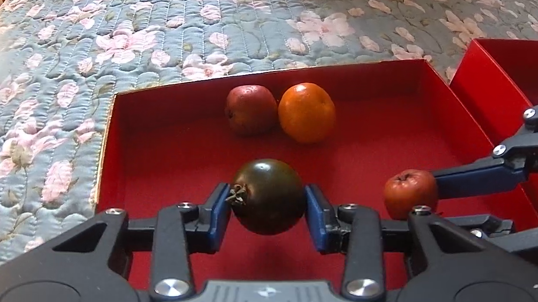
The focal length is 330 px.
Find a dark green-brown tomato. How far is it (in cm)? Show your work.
Position in the image: (268, 195)
Edge pixels: (240, 169), (295, 224)
Apparent size = √((295 − 240)² + (224 − 169)²) = 78 px
Real size ≈ 3.4 cm
Depth = focal length × real size ÷ apparent size = 330 × 3.4 ÷ 78 = 14.4 cm
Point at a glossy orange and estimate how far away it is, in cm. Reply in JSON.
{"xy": [306, 112], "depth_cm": 19.6}
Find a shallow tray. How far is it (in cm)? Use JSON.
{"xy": [433, 86], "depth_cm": 23.0}
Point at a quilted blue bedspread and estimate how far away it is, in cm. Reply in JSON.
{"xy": [164, 17], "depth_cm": 32.4}
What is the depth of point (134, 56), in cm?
27.5
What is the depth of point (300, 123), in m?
0.196
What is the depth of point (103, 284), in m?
0.054
